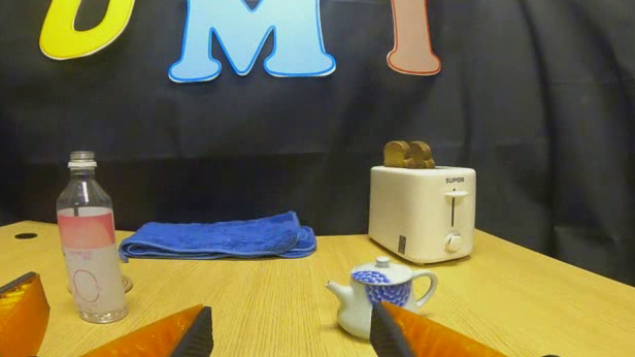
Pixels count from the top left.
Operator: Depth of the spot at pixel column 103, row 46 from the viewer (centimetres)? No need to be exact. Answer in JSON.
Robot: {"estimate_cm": 56}
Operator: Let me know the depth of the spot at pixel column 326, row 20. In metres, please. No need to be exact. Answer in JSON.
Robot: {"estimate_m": 0.66}
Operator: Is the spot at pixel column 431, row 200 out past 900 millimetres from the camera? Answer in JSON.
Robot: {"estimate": false}
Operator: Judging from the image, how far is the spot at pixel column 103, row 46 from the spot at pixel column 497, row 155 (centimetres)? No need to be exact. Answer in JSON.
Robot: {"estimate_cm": 97}
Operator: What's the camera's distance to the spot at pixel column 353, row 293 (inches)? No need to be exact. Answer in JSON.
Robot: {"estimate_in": 11}
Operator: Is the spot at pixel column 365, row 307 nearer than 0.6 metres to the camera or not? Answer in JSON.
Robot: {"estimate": true}
